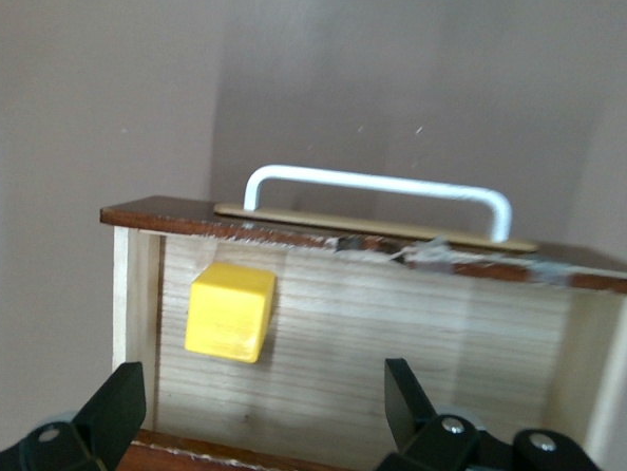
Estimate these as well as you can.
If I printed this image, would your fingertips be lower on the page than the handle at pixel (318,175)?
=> yes
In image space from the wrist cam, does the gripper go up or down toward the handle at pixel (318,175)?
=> up
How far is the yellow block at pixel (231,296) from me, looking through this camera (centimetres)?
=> 26.0
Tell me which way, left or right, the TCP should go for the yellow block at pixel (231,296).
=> left
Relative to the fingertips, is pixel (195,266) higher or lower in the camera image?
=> higher
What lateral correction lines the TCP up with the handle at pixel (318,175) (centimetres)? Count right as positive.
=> +2.8
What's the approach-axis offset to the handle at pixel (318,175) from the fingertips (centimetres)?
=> 10.2
